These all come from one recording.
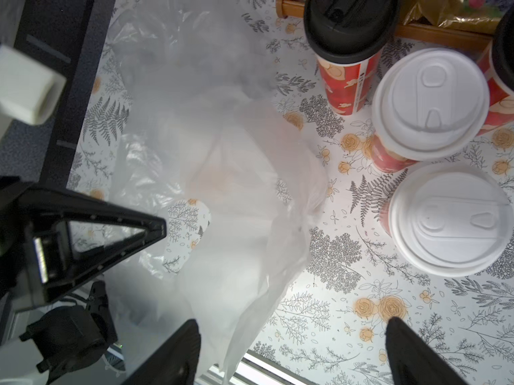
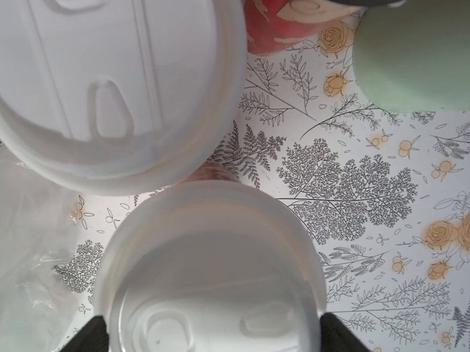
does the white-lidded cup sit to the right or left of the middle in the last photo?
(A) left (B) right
A

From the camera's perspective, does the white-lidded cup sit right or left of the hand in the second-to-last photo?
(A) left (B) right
B

